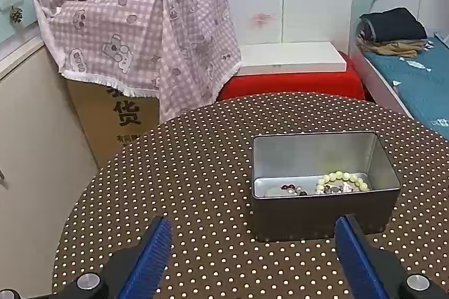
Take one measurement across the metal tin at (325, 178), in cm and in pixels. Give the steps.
Physical size ≈ 11.7 cm
Edges: (324, 132), (328, 238)
Size in pixels = √((328 − 324)² + (238 − 132)²) = 106 px
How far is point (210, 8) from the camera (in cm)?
118.8
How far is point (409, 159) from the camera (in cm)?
40.4
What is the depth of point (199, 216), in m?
0.345
